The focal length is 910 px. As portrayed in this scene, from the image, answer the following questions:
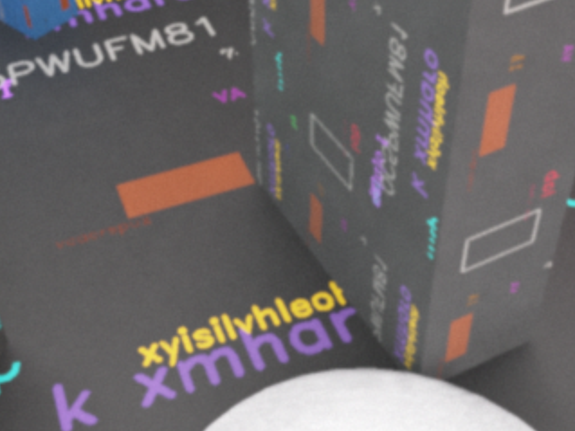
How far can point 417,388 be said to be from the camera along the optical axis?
0.402m

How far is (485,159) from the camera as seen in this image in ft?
1.086

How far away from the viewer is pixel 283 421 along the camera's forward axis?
1.294 feet

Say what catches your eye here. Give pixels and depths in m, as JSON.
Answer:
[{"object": "box", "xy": [422, 62], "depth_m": 0.313}]

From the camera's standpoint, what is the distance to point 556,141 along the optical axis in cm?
34.5

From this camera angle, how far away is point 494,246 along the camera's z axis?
372mm

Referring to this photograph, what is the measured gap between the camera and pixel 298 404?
1.306 ft

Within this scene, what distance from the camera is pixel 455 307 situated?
1.274ft

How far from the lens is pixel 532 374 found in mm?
430
